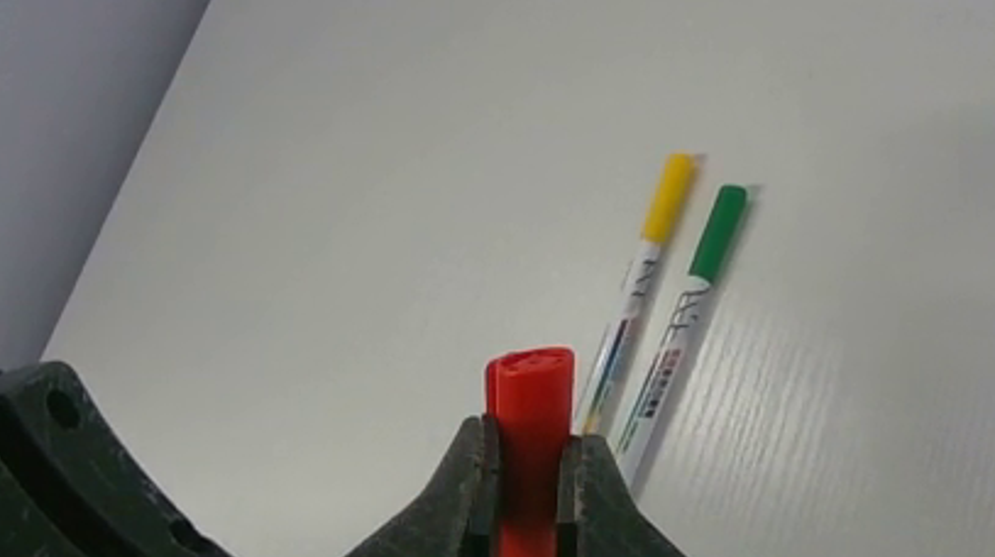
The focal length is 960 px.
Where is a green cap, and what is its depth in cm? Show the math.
Location: (727, 211)
Opposite edges: (703, 277), (736, 187)
Size in the image = √((736 − 703)² + (277 − 187)²) = 96 px
Actual size ≈ 4.0 cm
Distance from the camera = focal length × actual size / size in the image = 960 × 4.0 / 96 = 40.0 cm
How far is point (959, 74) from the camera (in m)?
0.37
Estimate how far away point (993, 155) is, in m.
0.34
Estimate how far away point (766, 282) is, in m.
0.38
